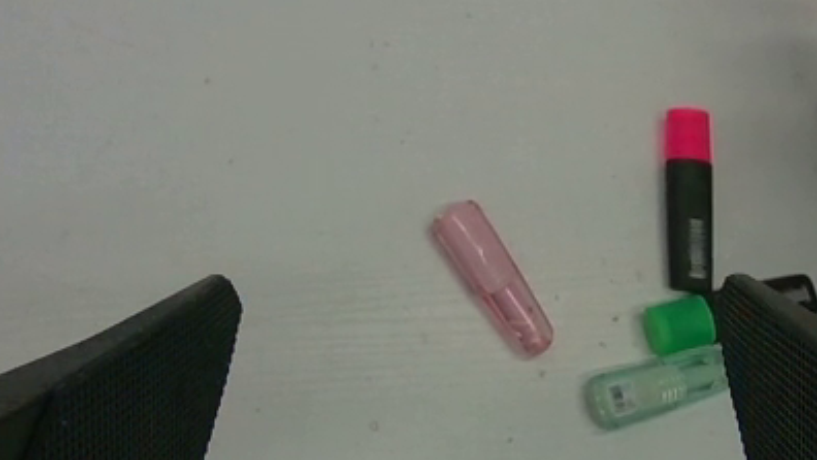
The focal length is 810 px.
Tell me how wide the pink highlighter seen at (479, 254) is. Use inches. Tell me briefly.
The span of the pink highlighter seen at (479, 254) from edge to edge is 1.0 in.
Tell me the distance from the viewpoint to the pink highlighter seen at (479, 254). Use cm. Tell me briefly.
The pink highlighter seen at (479, 254) lies at roughly 40.2 cm from the camera.
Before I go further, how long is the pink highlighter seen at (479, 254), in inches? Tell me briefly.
At its longest, the pink highlighter seen at (479, 254) measures roughly 3.4 in.
